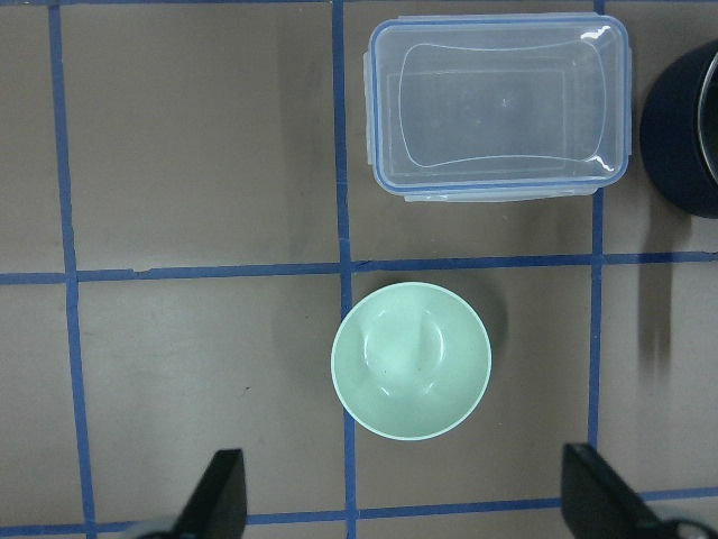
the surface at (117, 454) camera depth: 48.0 cm
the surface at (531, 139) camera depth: 39.9 cm
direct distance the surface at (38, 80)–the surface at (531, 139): 41.4 cm
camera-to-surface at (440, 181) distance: 39.7 cm
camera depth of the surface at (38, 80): 44.5 cm
